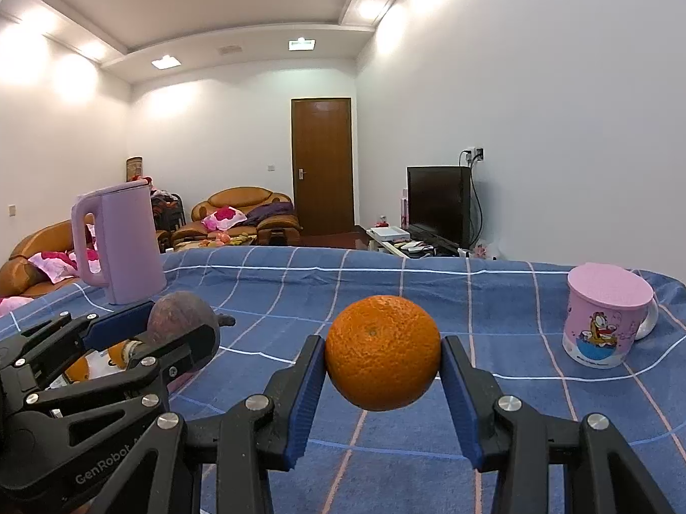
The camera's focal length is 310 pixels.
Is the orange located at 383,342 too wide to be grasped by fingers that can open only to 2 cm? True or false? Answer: True.
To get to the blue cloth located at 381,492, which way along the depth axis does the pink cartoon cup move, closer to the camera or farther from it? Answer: Closer.
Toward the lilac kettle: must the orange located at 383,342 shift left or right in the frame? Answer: Left.
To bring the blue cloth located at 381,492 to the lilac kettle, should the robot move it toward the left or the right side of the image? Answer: Left.
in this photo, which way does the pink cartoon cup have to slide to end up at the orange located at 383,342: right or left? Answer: Left.
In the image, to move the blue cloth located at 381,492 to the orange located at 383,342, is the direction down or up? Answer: Up.
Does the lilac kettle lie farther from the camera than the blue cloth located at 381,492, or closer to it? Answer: Farther.
